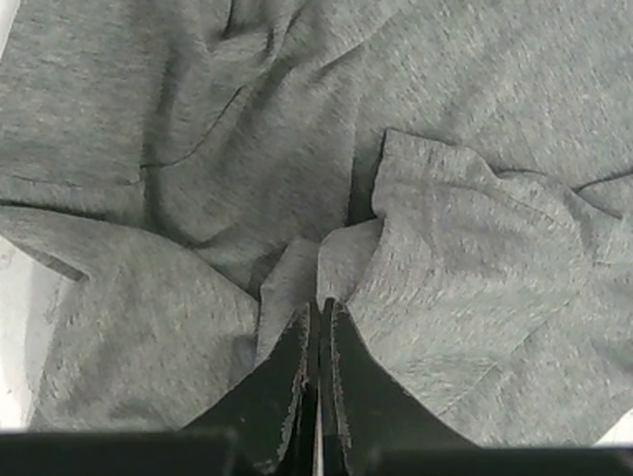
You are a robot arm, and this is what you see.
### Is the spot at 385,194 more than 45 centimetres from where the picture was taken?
No

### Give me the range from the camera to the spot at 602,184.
Approximately 33.2 centimetres

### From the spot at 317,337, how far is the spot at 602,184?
Approximately 26.3 centimetres

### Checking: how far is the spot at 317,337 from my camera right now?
Approximately 11.8 centimetres

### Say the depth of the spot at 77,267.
Approximately 22.3 centimetres

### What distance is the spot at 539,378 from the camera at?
Approximately 34.0 centimetres

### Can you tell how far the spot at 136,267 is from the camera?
Approximately 23.8 centimetres

